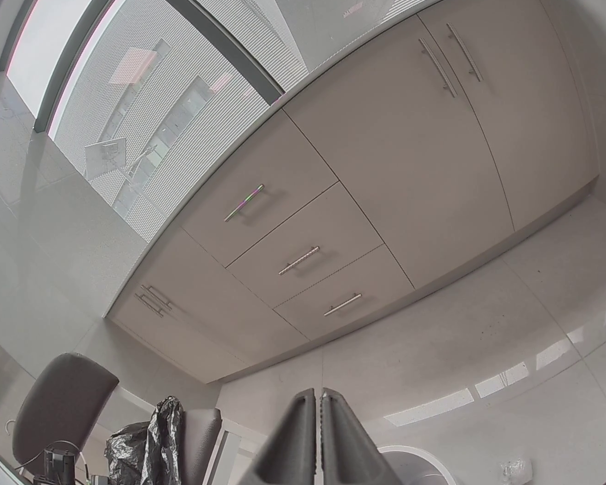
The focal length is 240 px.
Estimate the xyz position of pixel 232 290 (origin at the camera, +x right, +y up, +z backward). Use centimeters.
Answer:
(-24.4, -16.2, -79.8)

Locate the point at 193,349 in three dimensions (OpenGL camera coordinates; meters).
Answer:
(-0.532, -0.501, -1.014)

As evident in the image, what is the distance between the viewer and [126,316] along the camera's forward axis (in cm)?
94.7

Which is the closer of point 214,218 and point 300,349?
point 214,218

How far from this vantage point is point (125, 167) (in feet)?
3.700

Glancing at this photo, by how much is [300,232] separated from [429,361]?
1.833 feet

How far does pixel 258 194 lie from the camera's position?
0.622 metres

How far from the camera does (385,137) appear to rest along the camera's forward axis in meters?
0.523

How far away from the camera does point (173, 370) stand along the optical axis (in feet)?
3.605

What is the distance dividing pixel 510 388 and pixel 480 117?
0.672 m

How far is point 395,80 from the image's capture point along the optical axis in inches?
17.99

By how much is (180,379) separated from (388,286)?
46.92 inches

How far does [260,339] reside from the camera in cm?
92.8

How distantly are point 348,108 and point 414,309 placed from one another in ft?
2.326

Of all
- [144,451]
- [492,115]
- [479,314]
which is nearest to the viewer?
[144,451]

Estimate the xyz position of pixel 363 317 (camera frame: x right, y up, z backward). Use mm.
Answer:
(240, -293, -889)

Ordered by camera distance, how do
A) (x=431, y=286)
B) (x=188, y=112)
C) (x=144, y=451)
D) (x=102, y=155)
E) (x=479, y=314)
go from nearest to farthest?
(x=144, y=451) → (x=479, y=314) → (x=431, y=286) → (x=188, y=112) → (x=102, y=155)

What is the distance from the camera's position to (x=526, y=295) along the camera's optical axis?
53.2cm

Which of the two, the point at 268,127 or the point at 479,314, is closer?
the point at 268,127

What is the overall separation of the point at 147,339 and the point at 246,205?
941 mm

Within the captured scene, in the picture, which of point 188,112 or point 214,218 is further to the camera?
point 188,112

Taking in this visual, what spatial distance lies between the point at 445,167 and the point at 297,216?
1.336ft

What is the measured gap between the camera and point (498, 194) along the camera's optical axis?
21.47 inches
